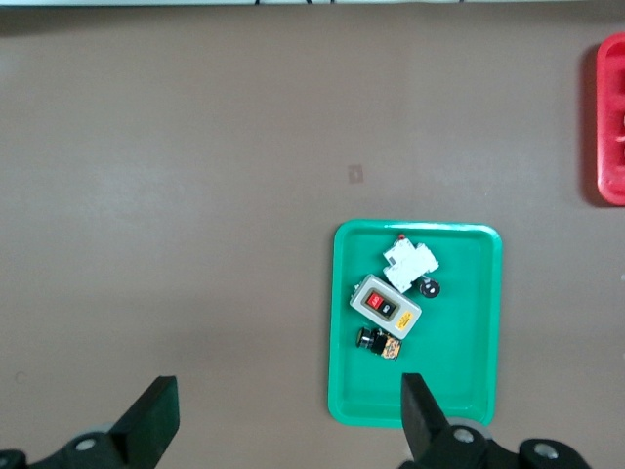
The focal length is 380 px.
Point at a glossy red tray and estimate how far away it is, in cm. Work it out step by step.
Pixel: (606, 80)
Edges: (610, 36), (610, 202)
Size in the image = 202 - 36 = 166 px
True size ≈ 25.4 cm
Distance from the camera = focal length × true size / size in the image = 380 × 25.4 / 166 = 58.1 cm
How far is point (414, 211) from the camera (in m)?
0.619
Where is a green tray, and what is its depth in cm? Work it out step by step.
Pixel: (450, 347)
Edges: (331, 321), (498, 328)
Size in the image = √((498 - 331)² + (328 - 321)²) = 167 px
True size ≈ 26.4 cm
Distance from the camera = focal length × true size / size in the image = 380 × 26.4 / 167 = 60.1 cm
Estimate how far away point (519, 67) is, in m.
0.606
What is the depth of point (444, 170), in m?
0.615
